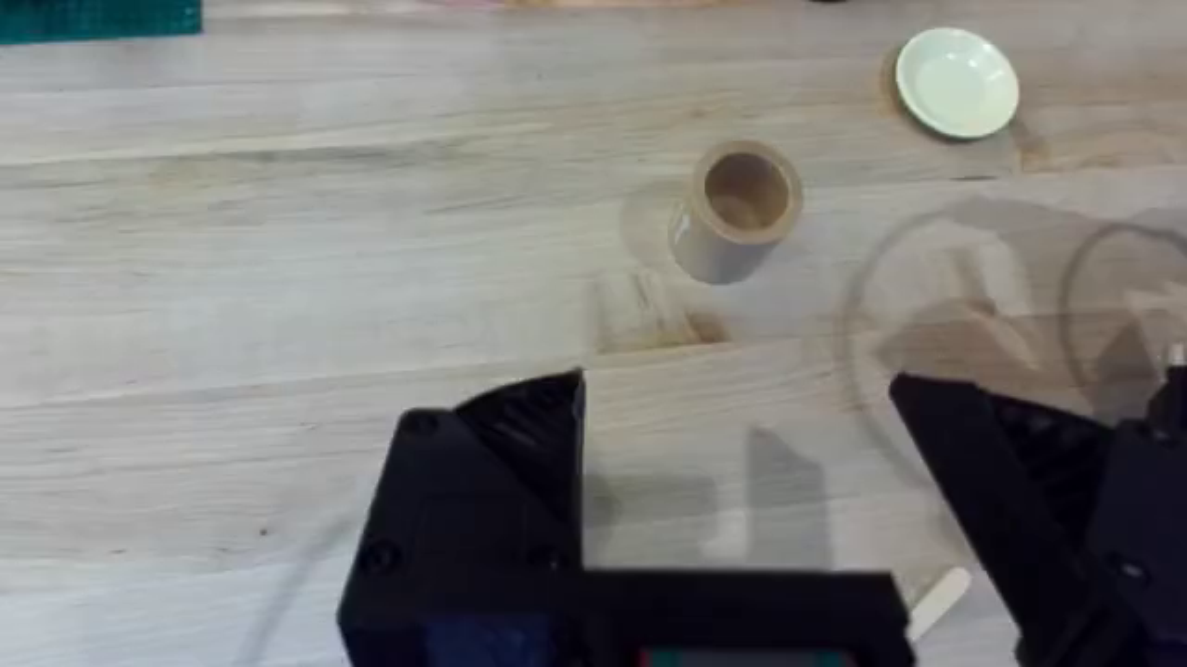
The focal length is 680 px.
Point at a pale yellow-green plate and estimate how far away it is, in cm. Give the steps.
Pixel: (959, 82)
Endpoints: (894, 84), (1017, 84)
Span in the image = 1017 - 894 = 123 px
Physical span ≈ 8.1 cm
Depth = focal length * physical span / span in the image = 680 * 8.1 / 123 = 44.8 cm
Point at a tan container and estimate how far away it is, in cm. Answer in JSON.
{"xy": [744, 204], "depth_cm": 37.4}
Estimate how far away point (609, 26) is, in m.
0.428
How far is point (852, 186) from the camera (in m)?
0.412
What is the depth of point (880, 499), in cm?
36.2
